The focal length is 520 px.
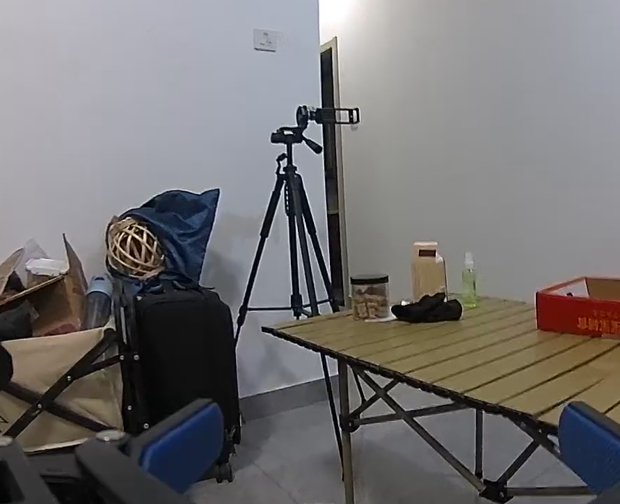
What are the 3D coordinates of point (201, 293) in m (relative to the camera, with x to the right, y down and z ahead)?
(-0.300, 0.110, 1.400)

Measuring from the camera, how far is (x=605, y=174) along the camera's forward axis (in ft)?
6.330

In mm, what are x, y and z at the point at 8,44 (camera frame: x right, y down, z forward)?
(-1004, -674, 1380)

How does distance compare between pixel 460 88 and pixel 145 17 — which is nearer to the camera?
pixel 145 17

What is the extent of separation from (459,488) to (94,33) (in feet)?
5.789

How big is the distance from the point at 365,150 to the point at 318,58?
5.305ft

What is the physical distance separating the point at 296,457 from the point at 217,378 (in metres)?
0.376

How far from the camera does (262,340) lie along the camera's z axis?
1.869 meters

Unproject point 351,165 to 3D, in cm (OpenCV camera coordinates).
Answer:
(28.6, -62.2, 368.5)

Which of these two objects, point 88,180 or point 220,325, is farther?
point 88,180

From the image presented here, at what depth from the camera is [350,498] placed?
1034mm

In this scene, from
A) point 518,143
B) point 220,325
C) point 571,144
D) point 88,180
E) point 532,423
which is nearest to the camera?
point 532,423

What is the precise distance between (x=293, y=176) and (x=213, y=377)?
639 mm

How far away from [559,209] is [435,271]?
1291mm

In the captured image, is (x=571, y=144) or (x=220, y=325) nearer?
(x=220, y=325)

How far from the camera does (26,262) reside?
1.266 metres

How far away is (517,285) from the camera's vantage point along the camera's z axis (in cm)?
242.1

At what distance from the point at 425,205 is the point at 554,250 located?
94.3 centimetres

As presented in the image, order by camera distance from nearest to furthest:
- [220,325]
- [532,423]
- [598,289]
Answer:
1. [532,423]
2. [598,289]
3. [220,325]

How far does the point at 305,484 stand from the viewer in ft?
4.350

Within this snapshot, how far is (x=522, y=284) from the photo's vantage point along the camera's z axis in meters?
2.395

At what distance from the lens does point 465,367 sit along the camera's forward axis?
71.1 centimetres

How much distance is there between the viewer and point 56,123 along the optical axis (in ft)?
4.860
